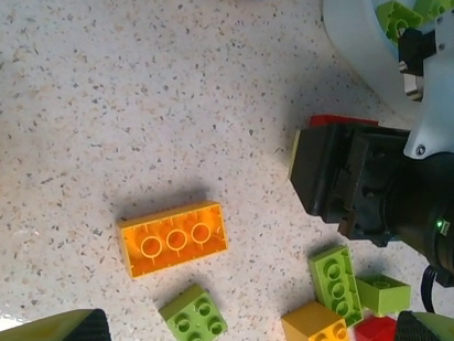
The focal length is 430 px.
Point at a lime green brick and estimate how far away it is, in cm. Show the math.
Position in the image: (384, 294)
Opposite edges: (360, 299), (410, 289)
Apparent span = sqrt((410 - 360)**2 + (299 - 289)**2) = 51 px
True span ~ 3.9 cm
Distance from the camera = focal length * true span / apparent span = 430 * 3.9 / 51 = 32.9 cm
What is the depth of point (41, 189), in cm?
24.9
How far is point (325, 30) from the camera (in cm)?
32.6
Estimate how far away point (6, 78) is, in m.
0.238
